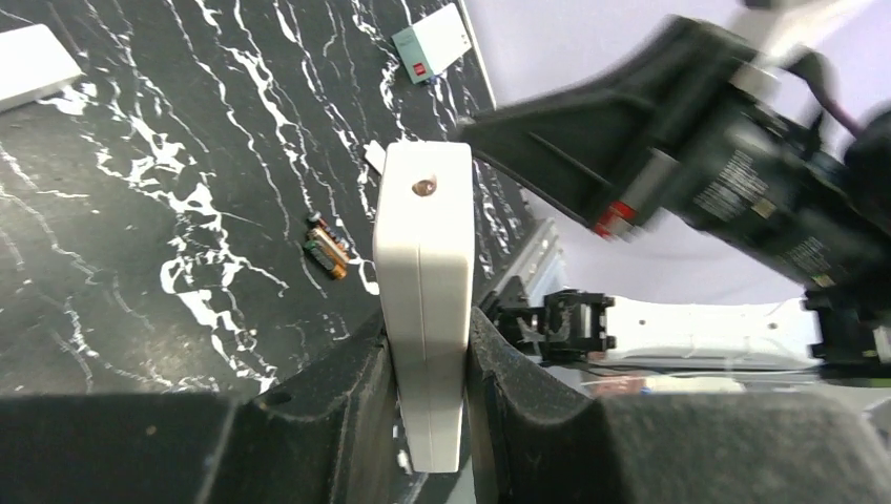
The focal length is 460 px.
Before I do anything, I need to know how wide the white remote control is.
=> 1.9 cm
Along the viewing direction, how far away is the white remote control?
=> 8.9 cm
